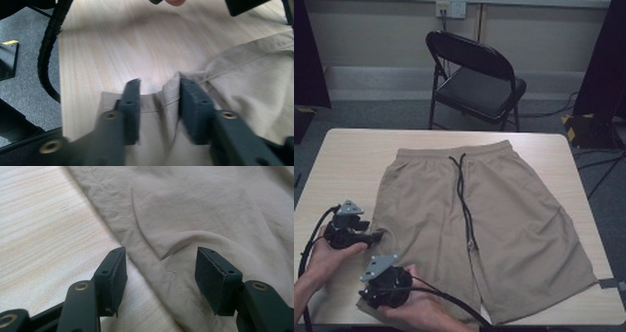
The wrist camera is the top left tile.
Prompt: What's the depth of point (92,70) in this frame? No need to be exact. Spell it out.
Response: Thirteen centimetres.

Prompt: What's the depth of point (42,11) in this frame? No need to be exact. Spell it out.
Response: One hundred twelve centimetres.

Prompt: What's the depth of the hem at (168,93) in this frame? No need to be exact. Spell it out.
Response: Nine centimetres.

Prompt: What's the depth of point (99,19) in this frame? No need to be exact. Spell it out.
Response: Seventeen centimetres.

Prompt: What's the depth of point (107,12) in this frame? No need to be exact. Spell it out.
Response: Seventeen centimetres.

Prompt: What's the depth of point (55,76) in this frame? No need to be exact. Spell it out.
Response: Ninety-five centimetres.

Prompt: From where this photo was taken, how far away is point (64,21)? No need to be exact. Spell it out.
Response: Seventeen centimetres.

